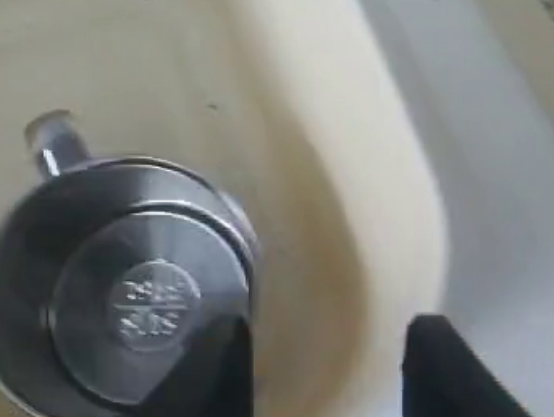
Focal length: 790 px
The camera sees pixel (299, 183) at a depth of 328 millimetres.
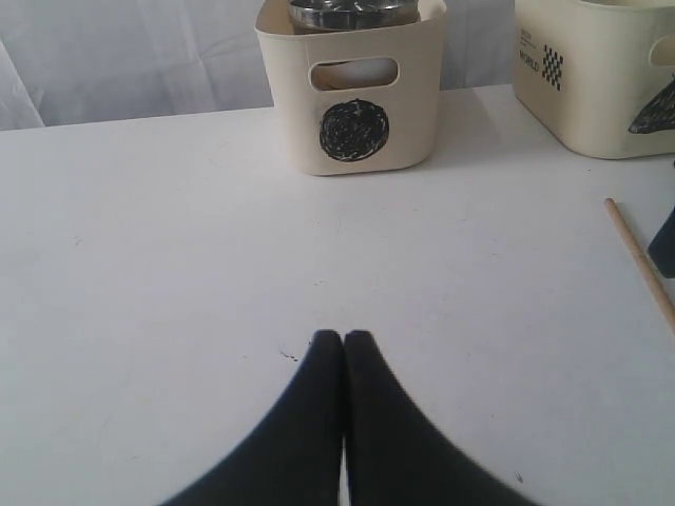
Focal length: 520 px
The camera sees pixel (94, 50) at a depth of 738 millimetres.
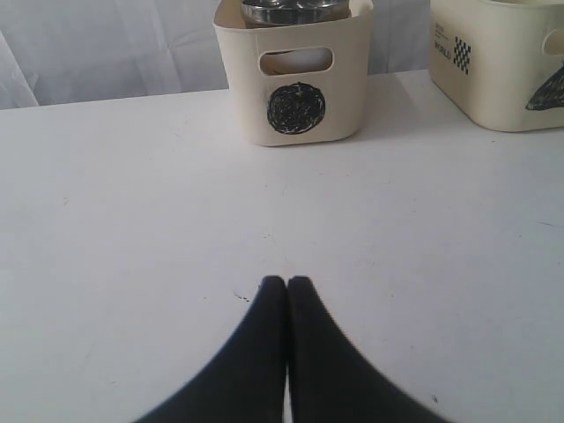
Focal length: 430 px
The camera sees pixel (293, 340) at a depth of 87 millimetres.
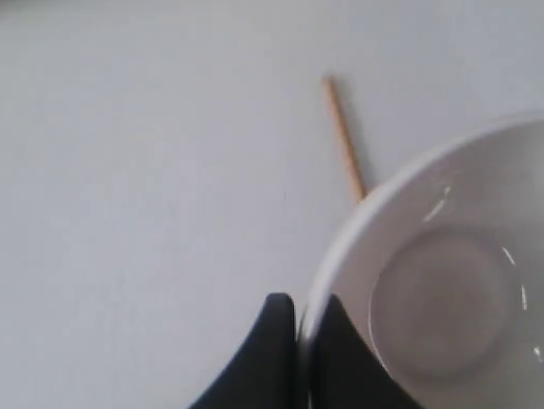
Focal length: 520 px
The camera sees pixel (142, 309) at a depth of 264 millimetres.
